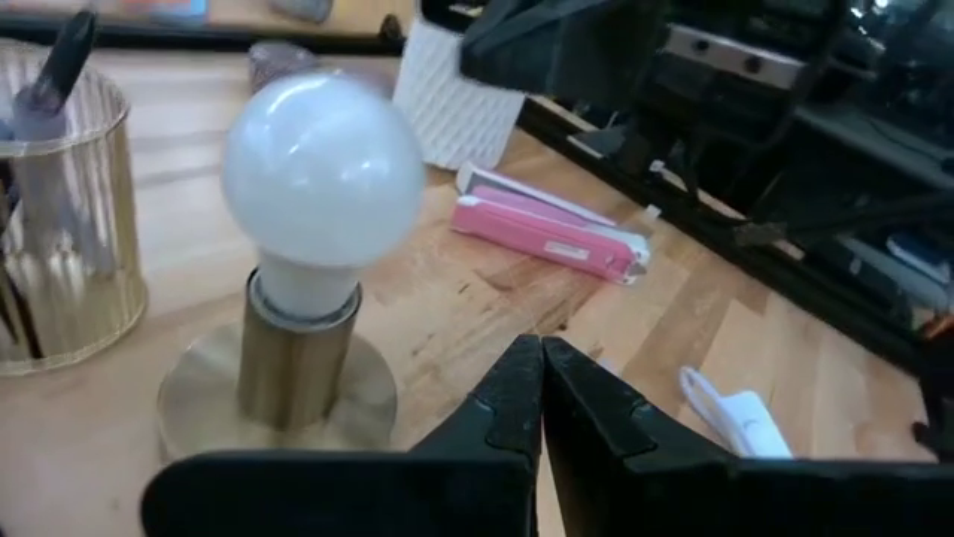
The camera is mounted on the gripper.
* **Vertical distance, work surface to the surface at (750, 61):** 19.6 centimetres
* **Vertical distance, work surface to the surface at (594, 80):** 16.9 centimetres
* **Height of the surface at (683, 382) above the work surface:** 0.0 centimetres
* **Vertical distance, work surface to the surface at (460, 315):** 0.0 centimetres
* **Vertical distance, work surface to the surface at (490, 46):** 17.2 centimetres
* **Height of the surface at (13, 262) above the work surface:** 5.7 centimetres
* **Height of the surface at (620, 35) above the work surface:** 18.6 centimetres
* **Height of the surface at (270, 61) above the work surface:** 3.5 centimetres
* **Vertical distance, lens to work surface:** 20.6 centimetres
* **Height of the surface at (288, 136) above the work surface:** 14.3 centimetres
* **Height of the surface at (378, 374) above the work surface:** 1.5 centimetres
